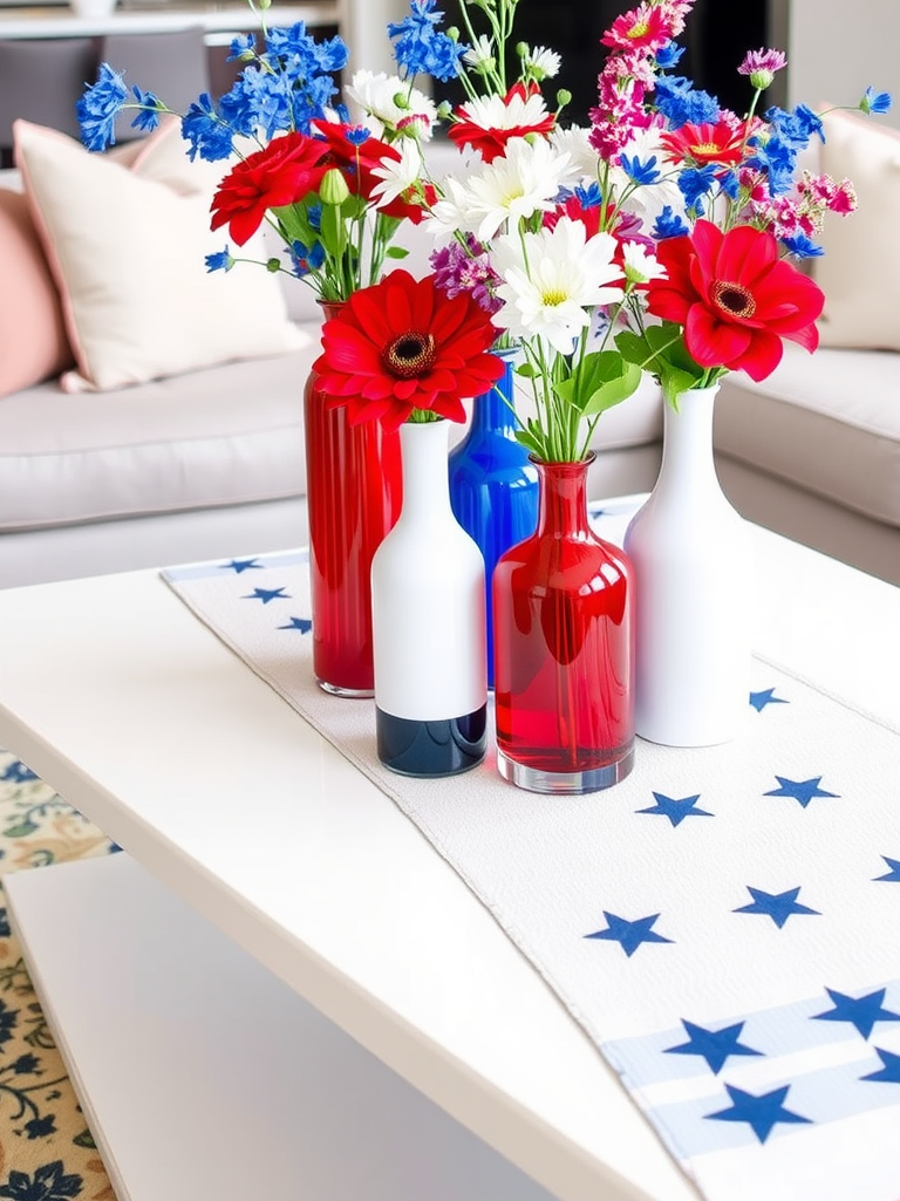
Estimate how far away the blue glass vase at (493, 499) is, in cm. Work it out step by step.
Edge pixels: (512, 354), (489, 687)
True size ≈ 27.8 cm
Apparent size = √((512 − 489)² + (687 − 354)²) = 334 px
Focal length ≈ 1630 px
Distance from the camera = focal length × true size / apparent size = 1630 × 27.8 / 334 = 135.7 cm
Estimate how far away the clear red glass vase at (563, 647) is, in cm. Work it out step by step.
Edge pixels: (556, 462), (567, 793)
True size ≈ 24.1 cm
Apparent size = √((567 − 556)² + (793 − 462)²) = 331 px
Distance from the camera = focal length × true size / apparent size = 1630 × 24.1 / 331 = 118.7 cm
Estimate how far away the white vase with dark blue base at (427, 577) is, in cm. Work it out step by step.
Edge pixels: (423, 422), (436, 776)
True size ≈ 26.3 cm
Apparent size = √((436 − 423)² + (776 − 422)²) = 354 px
Distance from the camera = focal length × true size / apparent size = 1630 × 26.3 / 354 = 121.1 cm
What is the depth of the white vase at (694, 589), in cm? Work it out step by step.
Edge pixels: (683, 394), (703, 746)
True size ≈ 27.5 cm
Apparent size = √((703 − 683)² + (746 − 394)²) = 353 px
Distance from the camera = focal length × true size / apparent size = 1630 × 27.5 / 353 = 127.0 cm
